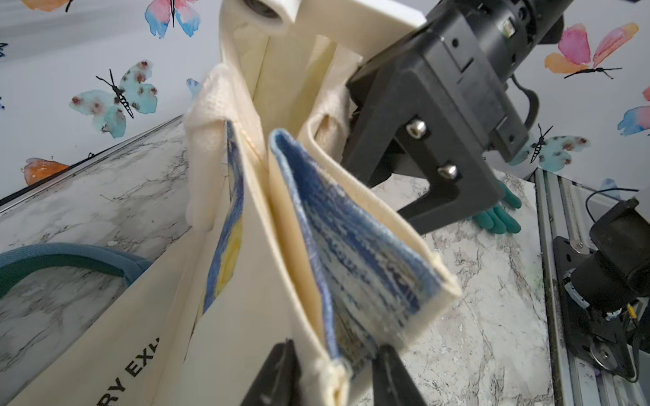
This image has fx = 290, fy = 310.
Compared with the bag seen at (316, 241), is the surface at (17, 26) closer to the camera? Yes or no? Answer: No
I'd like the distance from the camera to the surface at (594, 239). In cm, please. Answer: ~36.3 centimeters
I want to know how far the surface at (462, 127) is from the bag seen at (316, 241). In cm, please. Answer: ~6.3 centimeters
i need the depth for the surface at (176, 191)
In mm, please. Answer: ~467 millimeters
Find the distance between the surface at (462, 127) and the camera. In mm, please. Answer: ~100 millimeters
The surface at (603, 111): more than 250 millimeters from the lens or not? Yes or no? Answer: Yes
